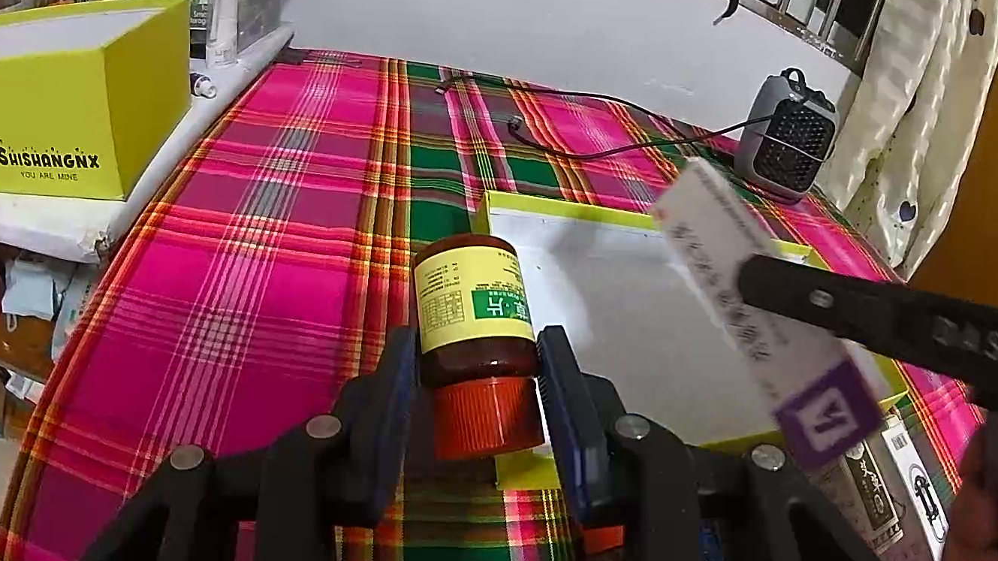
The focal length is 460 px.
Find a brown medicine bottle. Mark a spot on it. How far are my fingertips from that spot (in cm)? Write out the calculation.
Where the fingertips would meet: pixel (475, 338), depth: about 13.1 cm
Brown medicine bottle: pixel (480, 363), depth: about 10.4 cm
Forward = object depth - fingertip depth = 10.4 - 13.1 = -2.7 cm
Right of the fingertips: about 0.1 cm
Down from the fingertips: about -0.1 cm
Straight-line distance = sqrt(forward^2 + right^2 + down^2) = sqrt((-2.7)^2 + 0.1^2 + (-0.1)^2) = 2.7 cm
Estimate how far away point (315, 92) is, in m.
0.393
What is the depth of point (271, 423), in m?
0.151
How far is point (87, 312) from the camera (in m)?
0.156
